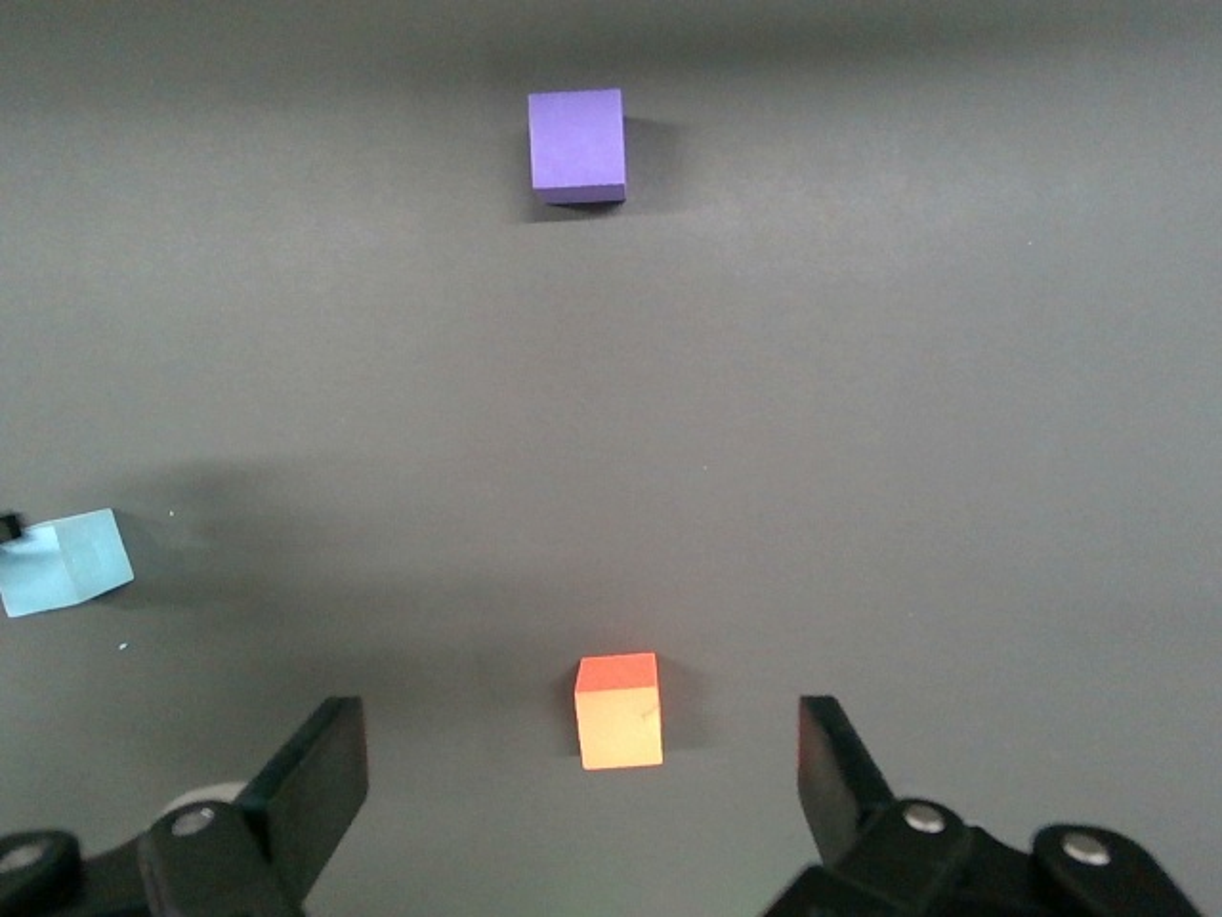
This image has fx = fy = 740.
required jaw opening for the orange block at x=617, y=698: 6.1 cm
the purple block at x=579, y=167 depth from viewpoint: 48.4 cm
